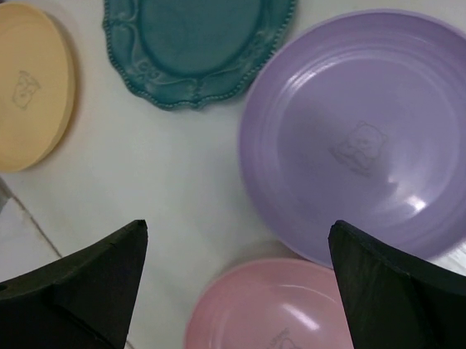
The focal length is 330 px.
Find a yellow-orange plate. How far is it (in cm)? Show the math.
Pixel: (23, 69)
Endpoints: (23, 3), (23, 168)
Size in pixels = 168 - 3 = 165 px
Physical size ≈ 19.3 cm
Distance = focal length × physical size / size in pixels = 330 × 19.3 / 165 = 38.6 cm
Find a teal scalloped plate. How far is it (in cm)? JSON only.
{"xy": [191, 40], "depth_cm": 31.4}
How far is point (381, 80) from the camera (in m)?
0.26
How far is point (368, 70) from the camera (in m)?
0.26
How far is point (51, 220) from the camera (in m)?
0.39
